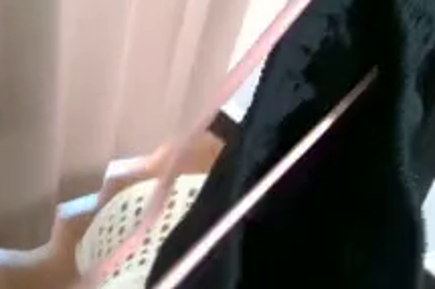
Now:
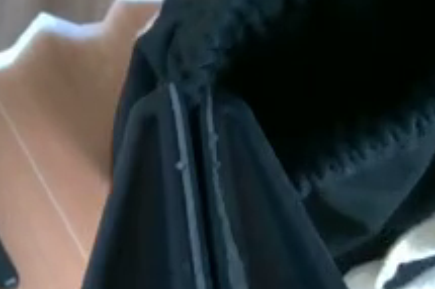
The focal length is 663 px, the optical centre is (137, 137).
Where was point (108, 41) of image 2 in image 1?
[56, 257]
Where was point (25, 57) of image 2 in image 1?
out of view
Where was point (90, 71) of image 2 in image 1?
out of view
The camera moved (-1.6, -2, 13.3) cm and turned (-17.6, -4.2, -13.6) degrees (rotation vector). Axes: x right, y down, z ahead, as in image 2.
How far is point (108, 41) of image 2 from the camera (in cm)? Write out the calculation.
In image 1: (56, 257)
Lens distortion: small
Without the rotation = (56, 257) rotated by (17.6, 4.2, 13.6) degrees = (104, 37)
Parallax in x = 104 - 108 = -4 px, too small to triangulate
Depth by eye ~ 142.8 cm
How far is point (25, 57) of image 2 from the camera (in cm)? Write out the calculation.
In image 1: out of view, so can't triangulate
Depth by eye ~ 136.5 cm
